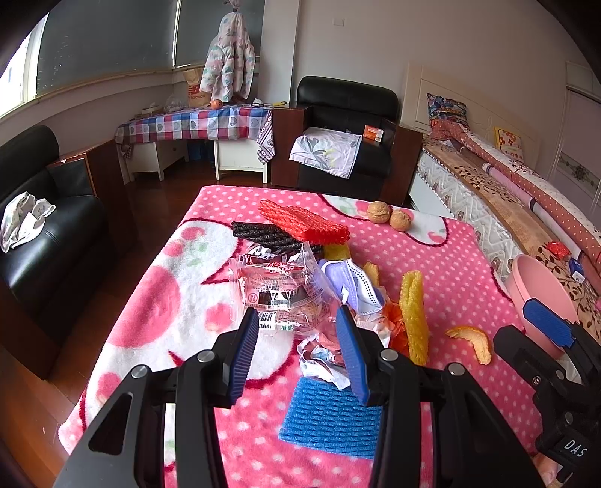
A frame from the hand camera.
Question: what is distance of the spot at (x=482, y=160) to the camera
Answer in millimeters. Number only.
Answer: 912

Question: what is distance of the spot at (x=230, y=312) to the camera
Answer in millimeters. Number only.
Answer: 214

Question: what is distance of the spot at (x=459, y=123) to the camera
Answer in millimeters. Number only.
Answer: 1165

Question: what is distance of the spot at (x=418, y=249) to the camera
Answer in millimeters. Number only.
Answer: 321

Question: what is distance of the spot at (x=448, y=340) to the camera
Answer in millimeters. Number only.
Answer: 204

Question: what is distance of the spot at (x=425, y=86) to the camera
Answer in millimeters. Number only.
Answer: 1296

